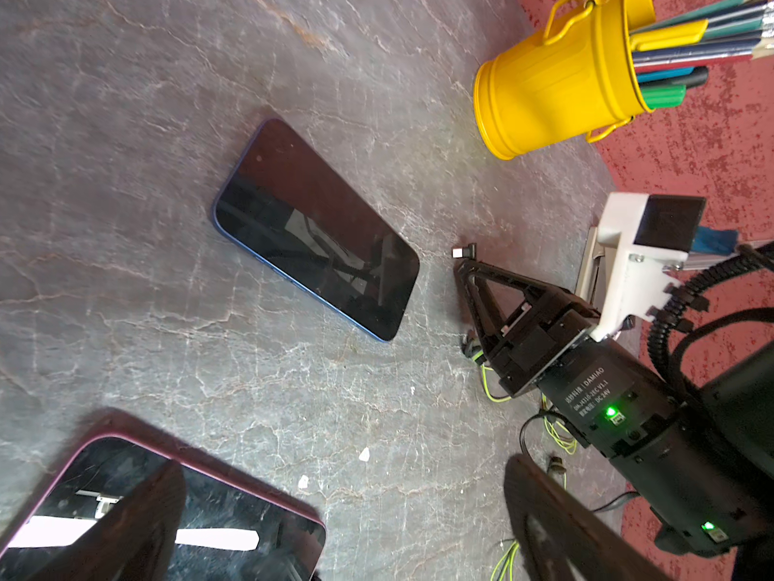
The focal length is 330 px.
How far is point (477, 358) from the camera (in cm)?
29.4
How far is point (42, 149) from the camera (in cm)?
13.3
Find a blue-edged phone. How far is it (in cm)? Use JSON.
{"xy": [316, 226], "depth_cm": 19.8}
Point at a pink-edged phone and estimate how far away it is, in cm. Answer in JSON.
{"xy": [218, 504], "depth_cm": 16.3}
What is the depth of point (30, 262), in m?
0.131
